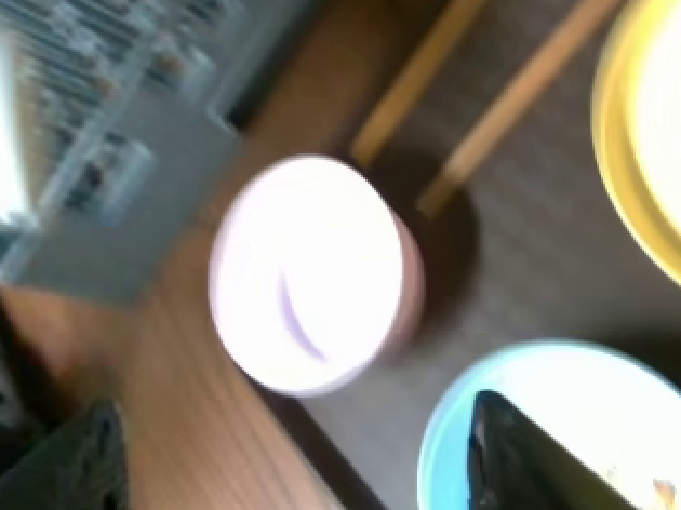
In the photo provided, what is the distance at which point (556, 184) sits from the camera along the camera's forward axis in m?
0.345

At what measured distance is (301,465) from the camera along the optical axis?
405mm

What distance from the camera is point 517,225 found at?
35.3 cm

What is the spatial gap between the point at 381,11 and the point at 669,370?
0.254 meters

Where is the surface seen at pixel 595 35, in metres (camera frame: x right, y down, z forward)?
(0.124, -0.107, 0.345)

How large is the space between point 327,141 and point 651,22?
0.619 feet

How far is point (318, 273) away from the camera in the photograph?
408mm

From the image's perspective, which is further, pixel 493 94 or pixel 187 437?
pixel 187 437

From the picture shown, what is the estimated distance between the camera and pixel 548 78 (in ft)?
1.166

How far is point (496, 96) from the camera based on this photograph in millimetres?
370

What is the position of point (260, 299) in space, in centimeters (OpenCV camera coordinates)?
(-4.7, 2.5, 41.1)

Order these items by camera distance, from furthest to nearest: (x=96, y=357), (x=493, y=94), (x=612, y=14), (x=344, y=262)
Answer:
(x=96, y=357)
(x=344, y=262)
(x=493, y=94)
(x=612, y=14)

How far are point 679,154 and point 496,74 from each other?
0.331 feet

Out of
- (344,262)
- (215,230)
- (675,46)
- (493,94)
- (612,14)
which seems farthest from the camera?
(215,230)

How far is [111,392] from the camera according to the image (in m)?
0.508

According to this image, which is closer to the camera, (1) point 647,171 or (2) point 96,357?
(1) point 647,171

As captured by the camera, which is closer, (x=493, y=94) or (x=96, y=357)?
(x=493, y=94)

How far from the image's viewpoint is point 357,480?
38.2 cm

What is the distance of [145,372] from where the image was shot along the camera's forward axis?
0.490 meters

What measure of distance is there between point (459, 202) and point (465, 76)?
2.76 inches

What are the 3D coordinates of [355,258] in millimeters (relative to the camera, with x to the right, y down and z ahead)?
(8, 1, 392)

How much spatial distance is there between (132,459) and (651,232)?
36.0cm

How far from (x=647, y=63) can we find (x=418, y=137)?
120 millimetres
